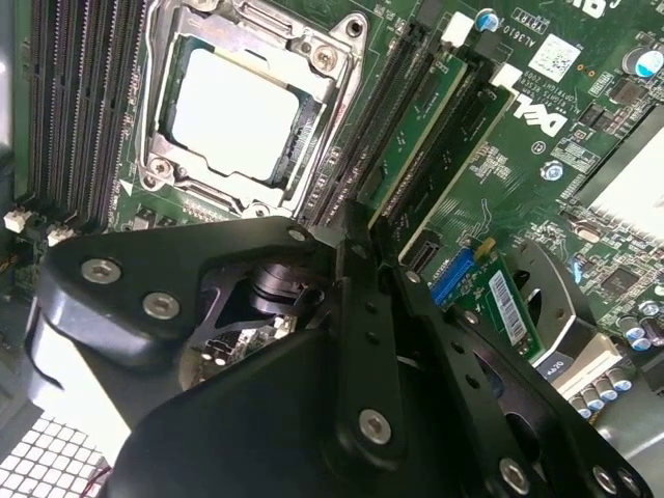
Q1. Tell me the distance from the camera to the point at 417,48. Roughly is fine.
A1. Roughly 0.14 m

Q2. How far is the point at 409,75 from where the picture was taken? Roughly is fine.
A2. Roughly 0.15 m

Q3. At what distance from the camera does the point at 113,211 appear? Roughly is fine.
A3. Roughly 0.20 m

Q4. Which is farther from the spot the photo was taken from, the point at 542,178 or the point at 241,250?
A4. The point at 542,178

